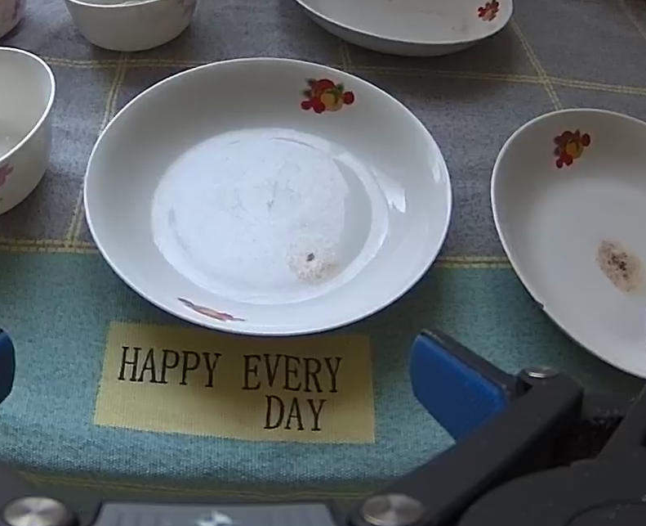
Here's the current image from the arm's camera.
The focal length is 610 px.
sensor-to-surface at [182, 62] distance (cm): 39.4
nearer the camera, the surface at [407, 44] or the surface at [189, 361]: surface at [189, 361]
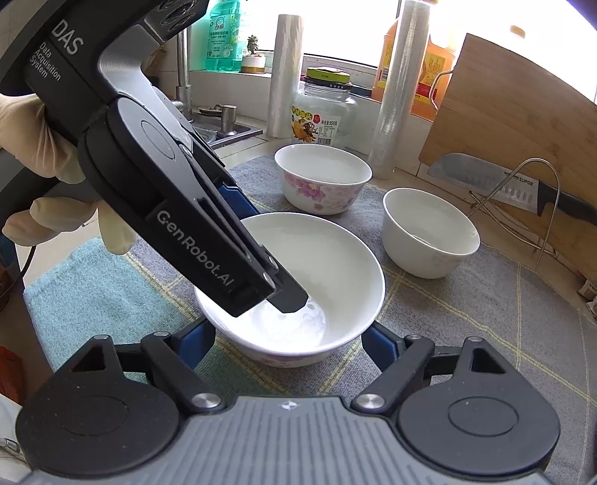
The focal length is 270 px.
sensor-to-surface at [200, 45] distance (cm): 58.7
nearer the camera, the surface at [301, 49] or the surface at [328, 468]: surface at [328, 468]
